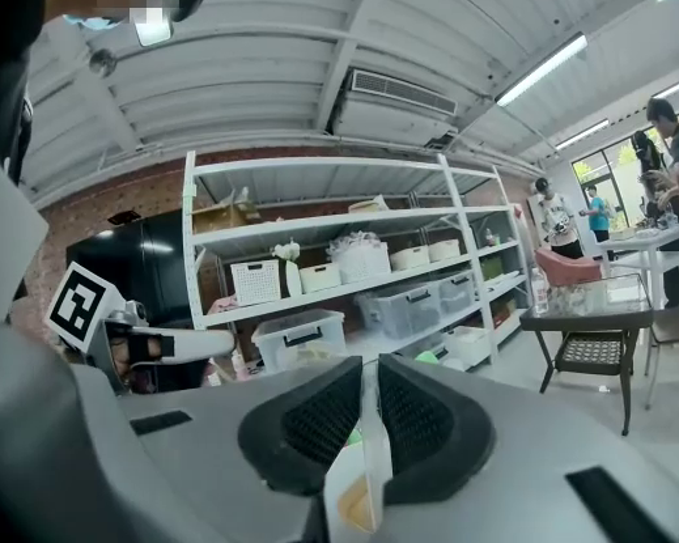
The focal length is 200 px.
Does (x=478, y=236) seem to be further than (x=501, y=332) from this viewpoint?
Yes

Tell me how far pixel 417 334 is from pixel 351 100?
2006 millimetres

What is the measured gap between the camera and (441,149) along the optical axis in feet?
7.407

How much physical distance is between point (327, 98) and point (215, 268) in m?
1.779

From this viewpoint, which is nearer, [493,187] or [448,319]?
[448,319]

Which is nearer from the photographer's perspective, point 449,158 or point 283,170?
point 283,170

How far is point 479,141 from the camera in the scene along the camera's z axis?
2.464 meters

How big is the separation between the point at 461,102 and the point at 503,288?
2.327m

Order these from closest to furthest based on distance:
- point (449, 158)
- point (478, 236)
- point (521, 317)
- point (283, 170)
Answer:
point (521, 317)
point (283, 170)
point (478, 236)
point (449, 158)

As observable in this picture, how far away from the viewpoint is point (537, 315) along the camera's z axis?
2.155 feet

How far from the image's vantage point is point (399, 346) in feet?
3.798

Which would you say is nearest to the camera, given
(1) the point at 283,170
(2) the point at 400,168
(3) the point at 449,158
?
(1) the point at 283,170

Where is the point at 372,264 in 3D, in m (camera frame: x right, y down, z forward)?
(0.199, -0.039, 1.199)

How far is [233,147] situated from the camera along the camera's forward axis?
166.8 cm

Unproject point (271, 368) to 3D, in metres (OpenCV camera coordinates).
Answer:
(-0.317, 0.439, 0.858)

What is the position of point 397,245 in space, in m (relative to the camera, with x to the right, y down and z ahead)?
(0.588, -0.268, 1.962)

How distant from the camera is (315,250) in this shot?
1737mm

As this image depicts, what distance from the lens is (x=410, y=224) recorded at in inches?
64.77

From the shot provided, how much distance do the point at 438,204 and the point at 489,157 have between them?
166.4cm

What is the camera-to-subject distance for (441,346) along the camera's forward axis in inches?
46.97

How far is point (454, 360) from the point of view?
3.599 feet

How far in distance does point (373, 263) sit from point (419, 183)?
4.005 feet

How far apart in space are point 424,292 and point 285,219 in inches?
51.44
